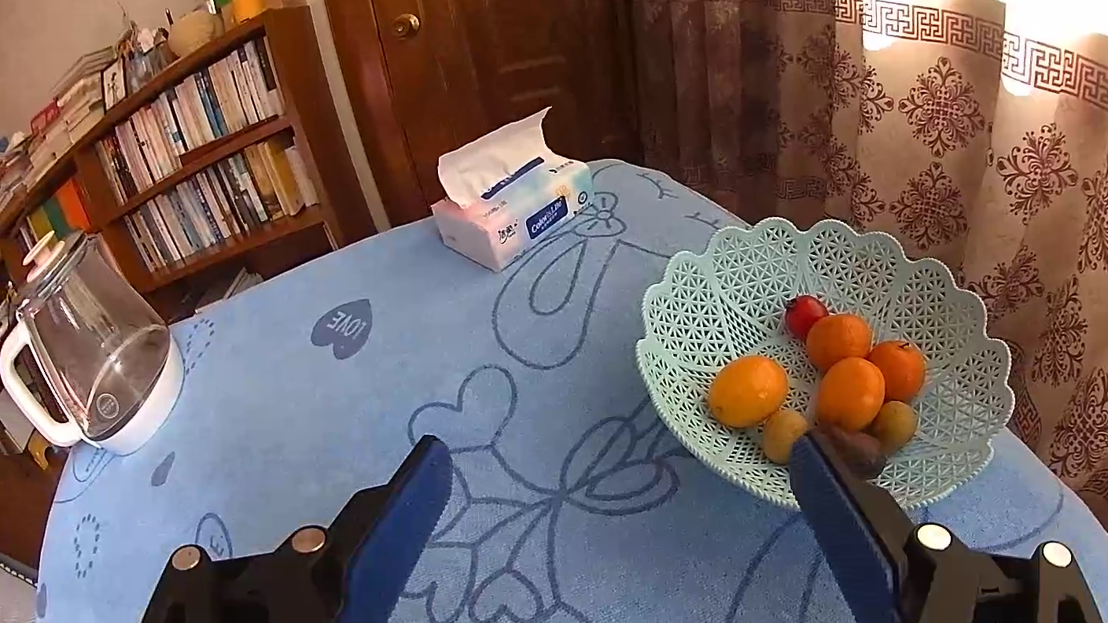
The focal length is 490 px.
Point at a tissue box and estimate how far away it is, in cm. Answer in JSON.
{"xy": [509, 190], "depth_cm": 40.4}
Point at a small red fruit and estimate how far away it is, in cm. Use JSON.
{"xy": [806, 311], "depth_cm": 29.3}
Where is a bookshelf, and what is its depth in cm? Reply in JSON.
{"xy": [295, 31], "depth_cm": 82.8}
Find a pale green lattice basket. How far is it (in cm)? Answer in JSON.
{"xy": [714, 307], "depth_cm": 30.7}
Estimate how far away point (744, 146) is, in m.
0.936
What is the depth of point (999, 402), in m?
0.192
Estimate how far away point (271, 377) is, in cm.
32.4
